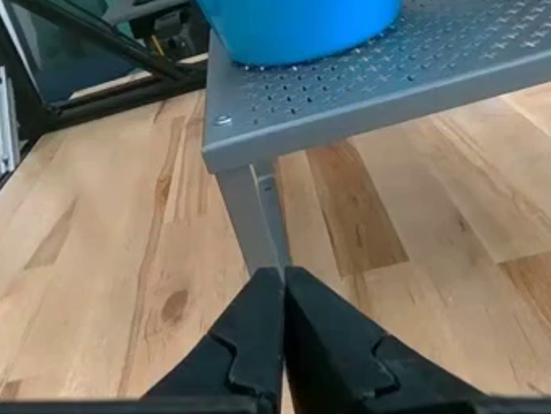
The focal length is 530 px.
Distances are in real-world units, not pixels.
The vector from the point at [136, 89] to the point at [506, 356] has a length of 63.9 centimetres.
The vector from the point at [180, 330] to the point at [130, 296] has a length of 6.3 centimetres.
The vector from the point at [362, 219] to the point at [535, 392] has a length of 16.7 centimetres.
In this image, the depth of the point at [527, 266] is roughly 30.6 centimetres.
